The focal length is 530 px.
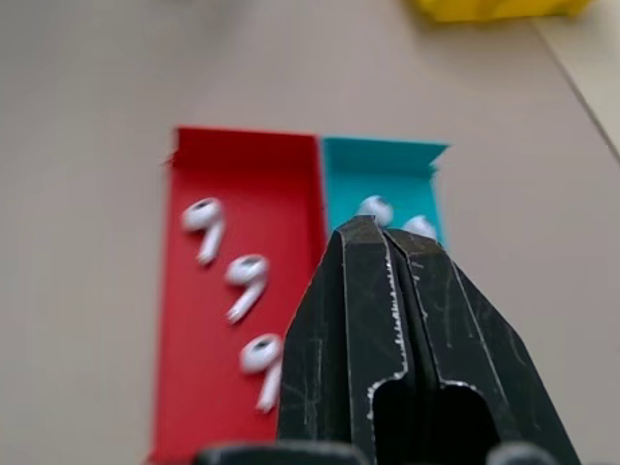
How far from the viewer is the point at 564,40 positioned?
38.5 cm

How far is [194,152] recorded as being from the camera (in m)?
0.267

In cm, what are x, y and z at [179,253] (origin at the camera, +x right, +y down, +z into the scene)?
(-6.1, 0.9, 25.4)

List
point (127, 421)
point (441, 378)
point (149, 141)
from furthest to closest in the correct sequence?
1. point (149, 141)
2. point (127, 421)
3. point (441, 378)

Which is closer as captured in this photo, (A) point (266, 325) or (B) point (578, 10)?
(A) point (266, 325)

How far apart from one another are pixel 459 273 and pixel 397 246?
1.0cm

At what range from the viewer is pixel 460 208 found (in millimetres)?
293

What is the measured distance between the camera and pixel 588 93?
363 mm

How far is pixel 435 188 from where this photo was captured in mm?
296

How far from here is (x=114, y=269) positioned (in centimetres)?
24.6

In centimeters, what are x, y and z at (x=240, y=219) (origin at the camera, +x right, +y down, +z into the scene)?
(-3.4, -0.7, 26.7)

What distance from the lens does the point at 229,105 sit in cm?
29.8

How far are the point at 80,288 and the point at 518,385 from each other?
0.218 m

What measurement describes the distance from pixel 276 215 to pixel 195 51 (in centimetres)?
11.7

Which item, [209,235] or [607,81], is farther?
[607,81]

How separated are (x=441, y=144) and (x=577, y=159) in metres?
0.115

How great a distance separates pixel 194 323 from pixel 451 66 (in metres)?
0.237

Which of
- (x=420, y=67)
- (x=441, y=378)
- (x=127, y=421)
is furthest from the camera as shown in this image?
(x=420, y=67)

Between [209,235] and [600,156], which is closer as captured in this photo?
[209,235]

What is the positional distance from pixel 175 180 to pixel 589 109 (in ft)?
0.930

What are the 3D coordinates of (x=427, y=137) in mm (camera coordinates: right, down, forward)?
(71, -57, 313)

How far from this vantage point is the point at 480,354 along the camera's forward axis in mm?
62

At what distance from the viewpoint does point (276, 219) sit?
0.270 meters
